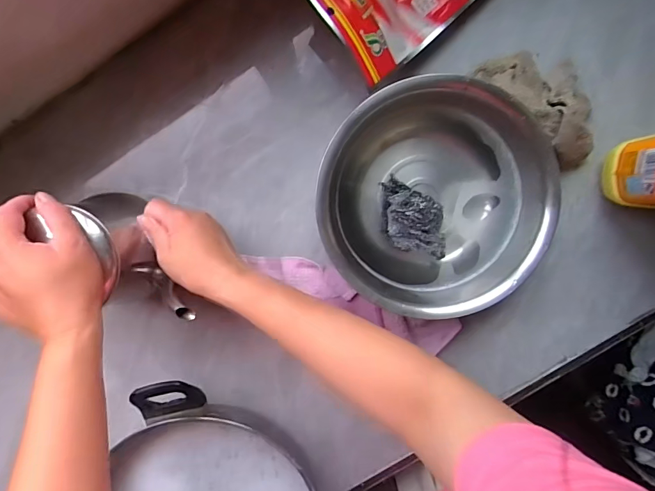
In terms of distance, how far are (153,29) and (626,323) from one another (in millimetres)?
644

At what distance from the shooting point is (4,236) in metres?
0.32

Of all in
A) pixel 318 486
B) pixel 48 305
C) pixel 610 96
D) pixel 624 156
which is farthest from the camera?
pixel 318 486

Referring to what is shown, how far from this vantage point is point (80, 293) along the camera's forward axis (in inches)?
12.40

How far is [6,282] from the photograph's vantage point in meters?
0.31

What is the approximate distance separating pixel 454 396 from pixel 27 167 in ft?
1.68

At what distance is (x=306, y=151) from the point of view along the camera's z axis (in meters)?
0.48

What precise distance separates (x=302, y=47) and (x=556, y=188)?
1.007 feet

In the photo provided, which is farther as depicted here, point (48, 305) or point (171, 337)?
point (171, 337)

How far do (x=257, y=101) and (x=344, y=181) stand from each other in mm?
139

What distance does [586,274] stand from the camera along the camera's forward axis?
19.08 inches

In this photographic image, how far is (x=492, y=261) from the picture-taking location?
1.469ft

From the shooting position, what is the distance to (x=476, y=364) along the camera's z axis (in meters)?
0.50

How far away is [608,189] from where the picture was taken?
0.45 metres

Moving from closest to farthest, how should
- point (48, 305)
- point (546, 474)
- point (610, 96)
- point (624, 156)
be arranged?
point (546, 474)
point (48, 305)
point (624, 156)
point (610, 96)

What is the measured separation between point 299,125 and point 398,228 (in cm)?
16.5

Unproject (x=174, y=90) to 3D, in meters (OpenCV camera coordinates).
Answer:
(-0.173, -0.176, 0.472)

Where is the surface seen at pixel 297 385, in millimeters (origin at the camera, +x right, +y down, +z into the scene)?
(-37, 173, 515)

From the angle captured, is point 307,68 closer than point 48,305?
No

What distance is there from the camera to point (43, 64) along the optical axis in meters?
0.42

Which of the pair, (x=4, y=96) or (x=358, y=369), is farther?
(x=4, y=96)

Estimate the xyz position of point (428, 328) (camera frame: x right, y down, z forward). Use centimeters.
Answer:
(11.9, 9.9, 49.3)

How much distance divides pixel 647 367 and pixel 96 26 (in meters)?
0.96
